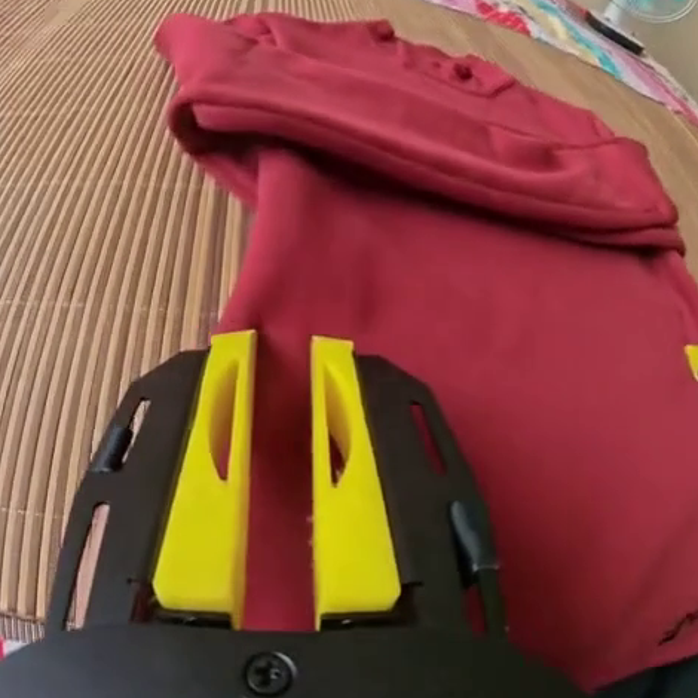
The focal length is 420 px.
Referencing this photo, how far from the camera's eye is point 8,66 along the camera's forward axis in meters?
0.29

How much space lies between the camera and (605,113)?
25.57 inches

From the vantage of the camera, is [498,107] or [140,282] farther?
[498,107]

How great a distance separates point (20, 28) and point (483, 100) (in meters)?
0.59

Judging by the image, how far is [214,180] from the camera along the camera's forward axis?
27.0 centimetres

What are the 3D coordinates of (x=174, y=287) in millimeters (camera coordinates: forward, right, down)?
(223, -99, -36)

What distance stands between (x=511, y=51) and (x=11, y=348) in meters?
0.90

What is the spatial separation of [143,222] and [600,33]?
1917 millimetres

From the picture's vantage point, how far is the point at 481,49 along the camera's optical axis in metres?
0.60

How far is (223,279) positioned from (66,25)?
474 mm

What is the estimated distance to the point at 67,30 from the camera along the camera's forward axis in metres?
0.35

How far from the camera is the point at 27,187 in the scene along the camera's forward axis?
0.744ft

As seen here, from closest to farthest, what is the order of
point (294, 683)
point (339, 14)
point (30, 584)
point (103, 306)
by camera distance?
point (294, 683), point (30, 584), point (103, 306), point (339, 14)

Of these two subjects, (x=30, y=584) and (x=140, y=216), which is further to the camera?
(x=140, y=216)

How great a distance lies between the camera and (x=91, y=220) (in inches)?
9.00

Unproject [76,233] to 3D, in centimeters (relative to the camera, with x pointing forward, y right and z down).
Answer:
(22.2, -17.0, -7.4)

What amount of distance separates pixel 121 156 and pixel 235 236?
122mm

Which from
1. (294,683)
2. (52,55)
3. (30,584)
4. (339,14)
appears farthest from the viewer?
(339,14)

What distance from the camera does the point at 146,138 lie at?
0.28m

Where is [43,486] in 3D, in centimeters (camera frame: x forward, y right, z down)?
(15.3, -13.9, 6.5)

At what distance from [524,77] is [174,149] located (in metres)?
0.61

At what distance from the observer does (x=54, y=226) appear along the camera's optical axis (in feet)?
0.72

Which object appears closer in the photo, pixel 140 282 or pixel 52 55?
pixel 140 282
